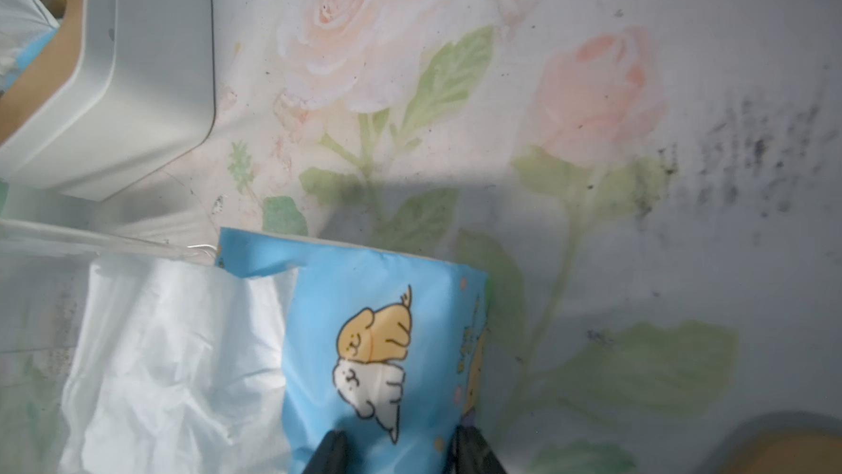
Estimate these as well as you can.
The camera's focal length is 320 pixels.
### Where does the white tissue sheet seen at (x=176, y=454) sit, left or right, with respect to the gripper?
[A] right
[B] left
B

